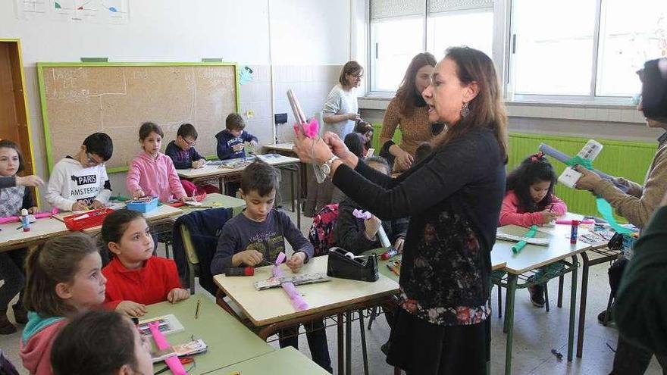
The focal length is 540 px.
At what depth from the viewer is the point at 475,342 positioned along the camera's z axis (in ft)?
5.32

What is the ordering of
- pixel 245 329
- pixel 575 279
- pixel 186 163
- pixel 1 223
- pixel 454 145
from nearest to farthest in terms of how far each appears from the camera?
pixel 454 145
pixel 245 329
pixel 575 279
pixel 1 223
pixel 186 163

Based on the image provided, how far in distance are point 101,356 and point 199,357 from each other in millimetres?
557

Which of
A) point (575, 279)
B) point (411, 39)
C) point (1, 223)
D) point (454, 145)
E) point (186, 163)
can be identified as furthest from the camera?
point (411, 39)

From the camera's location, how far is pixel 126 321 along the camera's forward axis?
1240 millimetres

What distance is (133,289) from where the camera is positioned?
7.32 ft

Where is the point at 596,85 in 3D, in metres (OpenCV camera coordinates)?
(2.57, -0.99, 5.24)

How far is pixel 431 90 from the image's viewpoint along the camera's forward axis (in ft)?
5.16

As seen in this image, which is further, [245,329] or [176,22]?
[176,22]

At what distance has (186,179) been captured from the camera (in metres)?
4.98

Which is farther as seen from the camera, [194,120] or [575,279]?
[194,120]

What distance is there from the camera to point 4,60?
16.0 ft

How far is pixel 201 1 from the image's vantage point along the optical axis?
600cm

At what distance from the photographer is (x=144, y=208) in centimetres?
358

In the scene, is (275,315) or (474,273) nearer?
(474,273)

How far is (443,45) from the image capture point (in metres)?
6.68

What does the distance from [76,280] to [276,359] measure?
2.29ft

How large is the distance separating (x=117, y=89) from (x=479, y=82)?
475 centimetres

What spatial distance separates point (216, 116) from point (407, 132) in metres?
3.52

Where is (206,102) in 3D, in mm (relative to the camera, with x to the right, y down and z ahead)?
(-1448, -968, 6117)

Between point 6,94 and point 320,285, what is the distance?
4260mm

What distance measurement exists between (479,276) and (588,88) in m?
4.46

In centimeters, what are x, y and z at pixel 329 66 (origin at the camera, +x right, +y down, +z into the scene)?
(-6, -166, 733)
